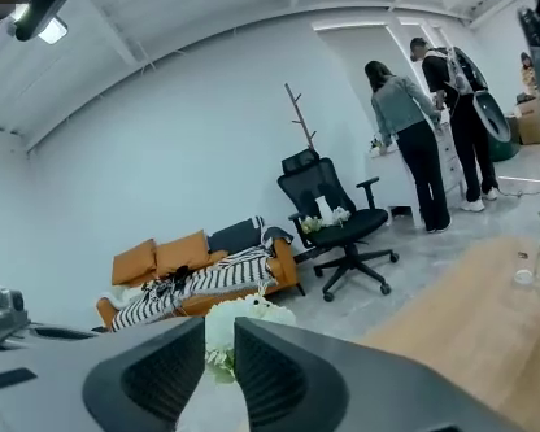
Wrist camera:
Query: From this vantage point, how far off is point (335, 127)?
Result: I'd estimate 2.106 metres.
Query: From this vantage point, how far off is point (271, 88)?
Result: I'd estimate 1.969 metres.
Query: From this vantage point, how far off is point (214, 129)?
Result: I'd estimate 1.886 metres.
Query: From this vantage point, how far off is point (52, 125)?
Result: I'd estimate 1.392 metres.
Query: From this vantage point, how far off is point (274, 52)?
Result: I'd estimate 1.954 metres.
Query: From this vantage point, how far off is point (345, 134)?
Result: I'd estimate 2.129 metres.
